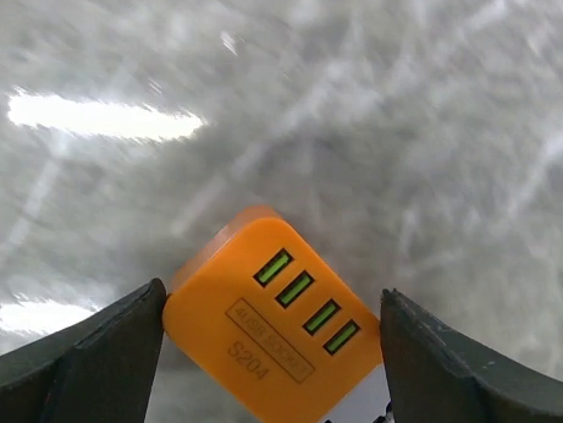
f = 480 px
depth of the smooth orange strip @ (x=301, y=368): That's 144 millimeters.
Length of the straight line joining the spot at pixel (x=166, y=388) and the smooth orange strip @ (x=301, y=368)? Just about 57 millimeters.
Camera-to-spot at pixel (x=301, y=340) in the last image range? It's roughly 143 millimeters from the lens.
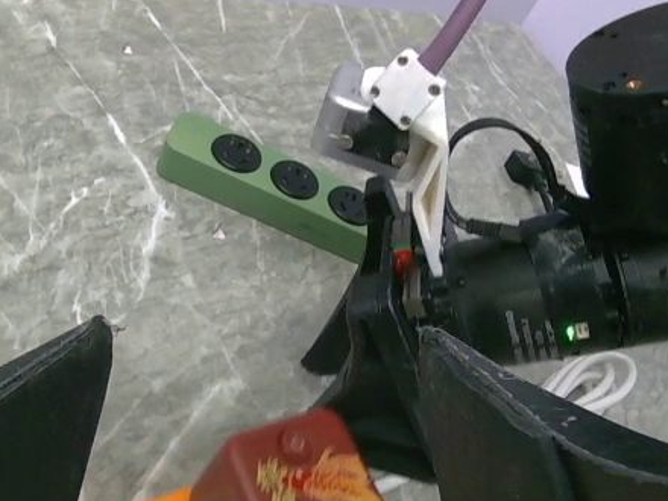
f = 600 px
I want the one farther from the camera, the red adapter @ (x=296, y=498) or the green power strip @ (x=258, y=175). The green power strip is the more distant one.
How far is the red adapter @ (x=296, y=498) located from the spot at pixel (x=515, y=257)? Roughly 122 millimeters in a straight line.
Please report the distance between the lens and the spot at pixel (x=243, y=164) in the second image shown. Its depth is about 410 millimeters.
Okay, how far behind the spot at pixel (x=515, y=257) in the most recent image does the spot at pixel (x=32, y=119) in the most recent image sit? Around 164 millimeters deeper.
